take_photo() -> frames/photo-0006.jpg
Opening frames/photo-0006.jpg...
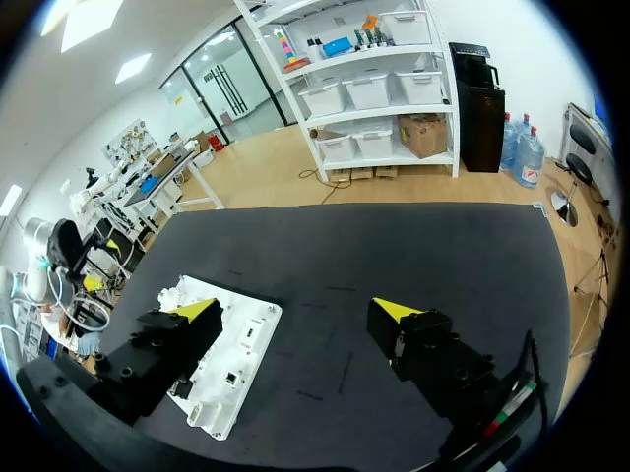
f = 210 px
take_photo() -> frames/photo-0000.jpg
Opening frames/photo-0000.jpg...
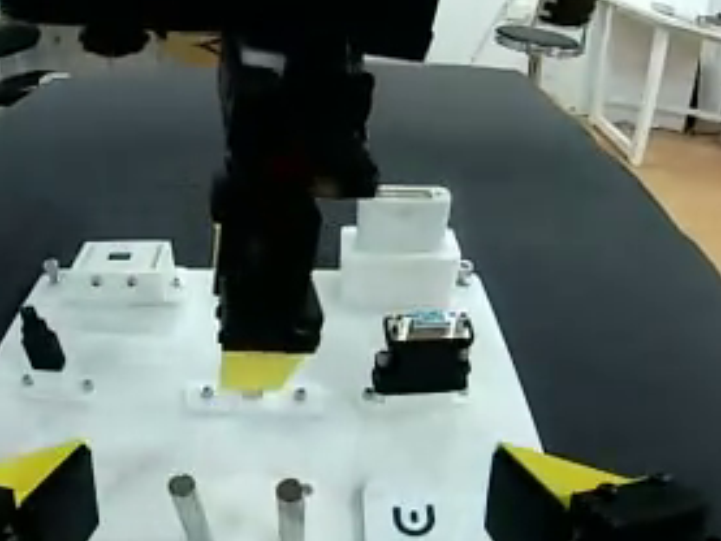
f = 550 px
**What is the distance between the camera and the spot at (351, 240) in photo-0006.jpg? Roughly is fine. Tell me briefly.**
0.3 m or so.

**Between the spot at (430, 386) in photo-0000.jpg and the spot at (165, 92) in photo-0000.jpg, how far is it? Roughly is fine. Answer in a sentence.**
It comes to 0.5 m.

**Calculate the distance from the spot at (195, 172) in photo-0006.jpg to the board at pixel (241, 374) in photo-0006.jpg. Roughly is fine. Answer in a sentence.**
The distance is about 1.9 m.

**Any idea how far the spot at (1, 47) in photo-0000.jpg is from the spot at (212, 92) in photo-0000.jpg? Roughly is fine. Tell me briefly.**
approx 1.8 m

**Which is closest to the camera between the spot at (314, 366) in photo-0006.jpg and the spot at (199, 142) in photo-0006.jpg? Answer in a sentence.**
It looks like the spot at (314, 366) in photo-0006.jpg is nearer.

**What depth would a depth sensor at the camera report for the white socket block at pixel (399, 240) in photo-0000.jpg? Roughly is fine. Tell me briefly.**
0.3 m.

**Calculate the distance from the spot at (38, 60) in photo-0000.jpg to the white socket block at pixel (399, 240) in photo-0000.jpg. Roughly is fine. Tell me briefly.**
About 3.2 m, straight-line.

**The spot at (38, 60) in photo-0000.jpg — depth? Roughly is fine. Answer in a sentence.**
The camera is 2.6 m from the spot at (38, 60) in photo-0000.jpg.

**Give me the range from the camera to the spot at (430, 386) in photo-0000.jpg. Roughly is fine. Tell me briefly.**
About 0.2 m.

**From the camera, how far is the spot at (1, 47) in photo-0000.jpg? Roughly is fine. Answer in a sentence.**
It's roughly 1.7 m from the lens.

